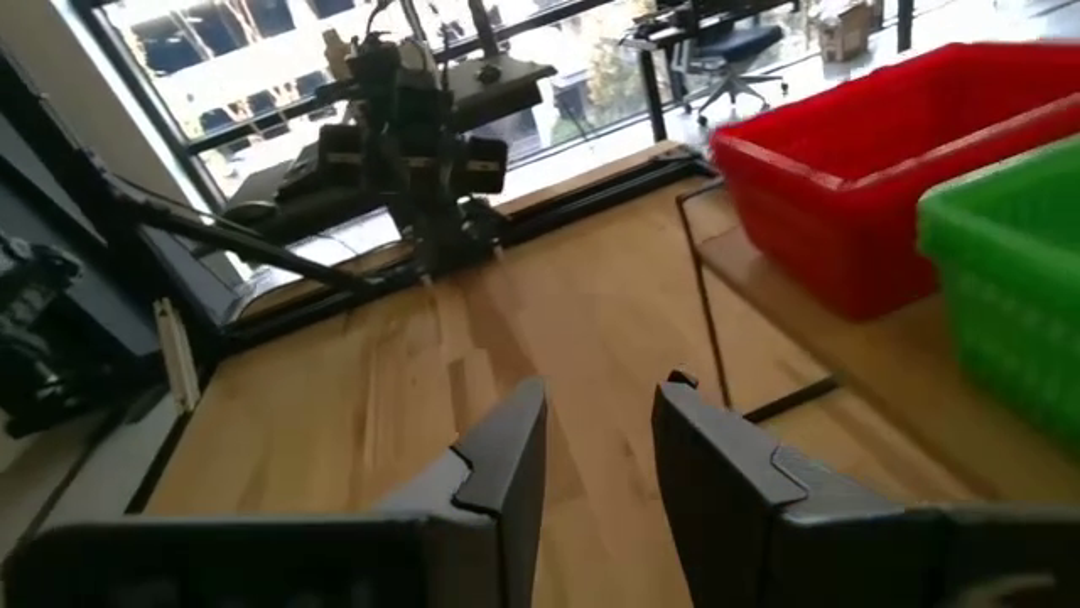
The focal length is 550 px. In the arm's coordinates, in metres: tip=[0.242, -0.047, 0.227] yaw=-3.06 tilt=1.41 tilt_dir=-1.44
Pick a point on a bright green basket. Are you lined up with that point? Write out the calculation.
Bright green basket: at (1018, 321)
Spot straight below the gripper: below the image
Gap right in the image ≈ 0.117 m
Gap up in the image ≈ 0.050 m
Image right, in the arm's axes = (cos(yaw), sin(yaw)) = (cos(-3.06), sin(-3.06)) = (-0.997, -0.082)
Image up, in the arm's axes = (-sin(yaw), cos(yaw)) = (0.082, -0.997)
Move = gap right × image right + gap up × image up = 0.117 × (-0.997, -0.082) + 0.050 × (0.082, -0.997) = (-0.113, -0.059) m
Goal = tip + move = (0.242, -0.047) + (-0.113, -0.059) = (0.129, -0.106) m
Length of the move = √((-0.113)² + (-0.059)²) = 0.127 m
Lined up (within 0.02 m)? 0.127 ≥ 0.02, so no
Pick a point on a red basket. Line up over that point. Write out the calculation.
Red basket: at (939, 92)
Spot straight below the gripper: below the image
Gap right in the image ≈ 0.204 m
Gap up in the image ≈ 0.236 m
Image right, in the arm's axes = (cos(yaw), sin(yaw)) = (cos(-3.06), sin(-3.06)) = (-0.997, -0.082)
Image up, in the arm's axes = (-sin(yaw), cos(yaw)) = (0.082, -0.997)
Move = gap right × image right + gap up × image up = 0.204 × (-0.997, -0.082) + 0.236 × (0.082, -0.997) = (-0.184, -0.252) m
Goal = tip + move = (0.242, -0.047) + (-0.184, -0.252) = (0.058, -0.299) m
Length of the move = √((-0.184)² + (-0.252)²) = 0.312 m
Lined up before the move (within 0.02 m)? 0.312 ≥ 0.02, so no
